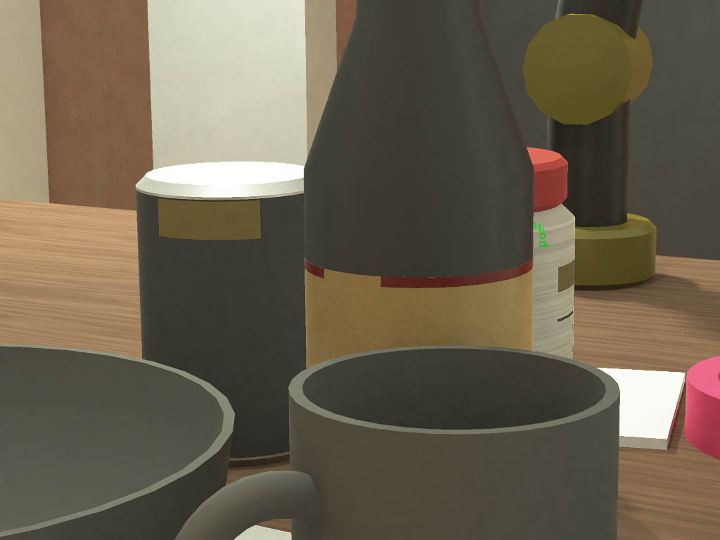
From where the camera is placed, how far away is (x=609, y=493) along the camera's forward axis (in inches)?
13.47

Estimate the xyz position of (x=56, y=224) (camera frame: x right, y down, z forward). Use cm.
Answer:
(-22.2, -3.3, 117.4)

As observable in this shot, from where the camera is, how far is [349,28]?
4133 mm

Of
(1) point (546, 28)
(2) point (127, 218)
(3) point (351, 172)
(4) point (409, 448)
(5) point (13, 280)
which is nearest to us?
(4) point (409, 448)

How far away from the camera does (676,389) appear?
0.705 m

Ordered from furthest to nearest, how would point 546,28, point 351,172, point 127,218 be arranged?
point 127,218
point 546,28
point 351,172

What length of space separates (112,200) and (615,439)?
4227 millimetres

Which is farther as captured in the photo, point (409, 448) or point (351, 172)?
point (351, 172)

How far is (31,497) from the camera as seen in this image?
0.513m

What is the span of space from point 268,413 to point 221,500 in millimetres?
288

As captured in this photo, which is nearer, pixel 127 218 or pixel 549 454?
pixel 549 454

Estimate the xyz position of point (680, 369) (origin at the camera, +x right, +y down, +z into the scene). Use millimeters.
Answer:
(151, 47, 757)

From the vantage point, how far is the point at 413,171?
39.0 cm

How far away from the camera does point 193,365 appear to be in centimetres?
61.1

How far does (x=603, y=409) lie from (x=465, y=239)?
0.075m

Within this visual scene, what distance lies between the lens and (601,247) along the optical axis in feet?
3.025

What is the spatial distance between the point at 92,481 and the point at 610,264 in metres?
0.481

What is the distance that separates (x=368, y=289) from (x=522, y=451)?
0.088 meters

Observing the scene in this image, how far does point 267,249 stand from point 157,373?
0.377ft

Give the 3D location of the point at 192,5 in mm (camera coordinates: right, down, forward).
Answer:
(-194, -306, 1861)

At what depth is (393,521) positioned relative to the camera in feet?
1.066

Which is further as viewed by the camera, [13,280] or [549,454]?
[13,280]

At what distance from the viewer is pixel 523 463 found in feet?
1.055
